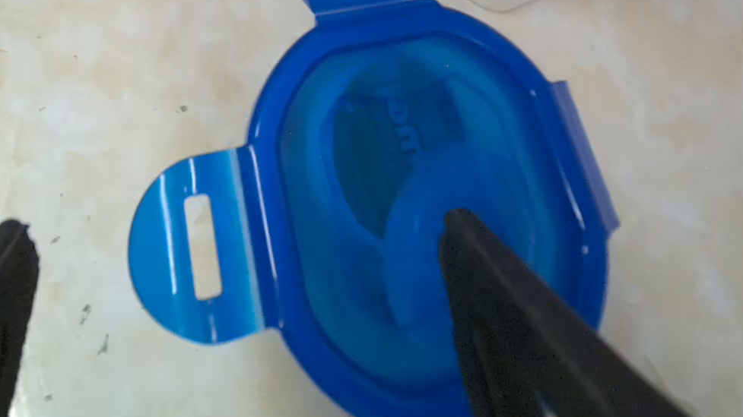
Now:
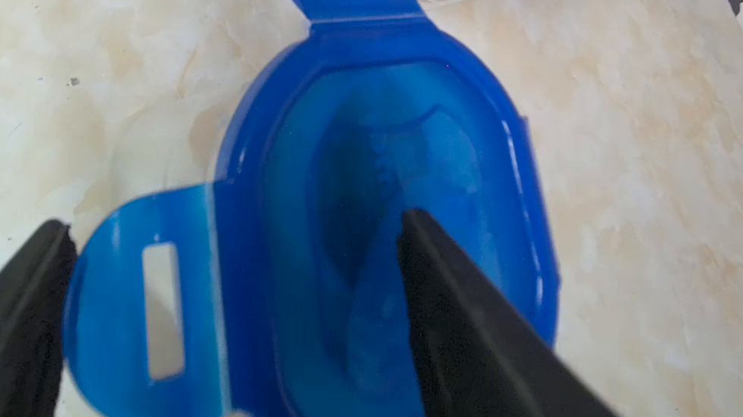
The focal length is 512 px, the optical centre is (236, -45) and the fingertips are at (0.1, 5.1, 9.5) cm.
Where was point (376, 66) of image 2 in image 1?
[382, 44]
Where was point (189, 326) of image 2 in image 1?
[224, 260]
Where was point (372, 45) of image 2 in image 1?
[376, 27]
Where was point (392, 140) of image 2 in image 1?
[414, 111]
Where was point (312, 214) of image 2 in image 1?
[330, 172]
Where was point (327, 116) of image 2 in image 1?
[337, 90]
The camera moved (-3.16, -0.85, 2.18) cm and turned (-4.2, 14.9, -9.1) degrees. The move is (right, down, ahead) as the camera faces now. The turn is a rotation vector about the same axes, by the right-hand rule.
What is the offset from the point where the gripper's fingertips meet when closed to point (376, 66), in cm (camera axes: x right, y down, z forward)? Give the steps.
In image 1: (382, 44)
Lens distortion: small
Without the rotation = (382, 44) rotated by (4.2, -14.9, 9.1) degrees = (233, 14)
Parallax in x = 233 - 376 = -143 px
Pixels from centre = 233 - 236 = -3 px
Depth = (focal length * move right - pixels from centre * move ahead) / parallax = (512 * (-3.16) - (-3) * 2.18) / (-143) = (-1617.92 - (-6.54)) / (-143) = -1611.38 / (-143) = 11.3 cm
Right of the camera ≈ 3.1 cm
Down from the camera ≈ 2.3 cm
Offset = (right, down, depth) - fingertips = (3.1, 2.3, 11.3) - (0.1, 5.1, 9.5) = (3.0, -2.8, 1.8) cm
Between the fingers? no
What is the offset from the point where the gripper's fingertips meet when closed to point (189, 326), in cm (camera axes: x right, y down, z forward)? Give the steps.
In image 1: (224, 260)
Lens distortion: small
Without the rotation = (224, 260) rotated by (4.2, -14.9, 9.1) degrees = (44, 209)
Parallax in x = 44 - 189 = -145 px
Pixels from centre = 44 - 236 = -192 px
Depth = (focal length * move right - pixels from centre * move ahead) / parallax = (512 * (-3.16) - (-192) * 2.18) / (-145) = (-1617.92 - (-418.56)) / (-145) = -1199.36 / (-145) = 8.3 cm
Right of the camera ≈ -0.7 cm
Down from the camera ≈ 5.6 cm
Offset = (right, down, depth) - fingertips = (-0.7, 5.6, 8.3) - (0.1, 5.1, 9.5) = (-0.8, 0.5, -1.2) cm
Between the fingers? yes
